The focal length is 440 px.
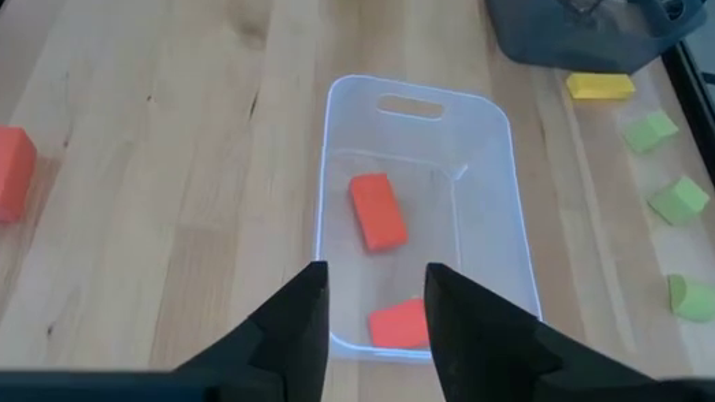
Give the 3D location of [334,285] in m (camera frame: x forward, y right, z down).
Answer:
(0.337, -0.018, 0.064)

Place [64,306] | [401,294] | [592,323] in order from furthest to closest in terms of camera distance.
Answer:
1. [592,323]
2. [401,294]
3. [64,306]

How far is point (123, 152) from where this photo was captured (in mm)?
345

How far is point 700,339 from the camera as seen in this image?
395 mm

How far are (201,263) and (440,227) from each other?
0.648 ft

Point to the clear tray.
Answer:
[495, 218]

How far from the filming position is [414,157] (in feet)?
1.343

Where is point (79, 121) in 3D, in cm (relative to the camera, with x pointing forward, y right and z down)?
(34.9, -22.6, -6.5)

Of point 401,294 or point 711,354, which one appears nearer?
point 401,294

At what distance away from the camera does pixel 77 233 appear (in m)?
0.307

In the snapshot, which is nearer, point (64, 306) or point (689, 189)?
point (64, 306)

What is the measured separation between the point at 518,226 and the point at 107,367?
0.287m

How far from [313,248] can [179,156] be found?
0.133m

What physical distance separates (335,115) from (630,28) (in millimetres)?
451

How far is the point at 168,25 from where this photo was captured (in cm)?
41.8

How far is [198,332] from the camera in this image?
29.5 centimetres

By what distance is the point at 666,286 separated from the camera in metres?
0.414

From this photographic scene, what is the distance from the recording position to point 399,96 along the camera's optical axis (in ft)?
1.157
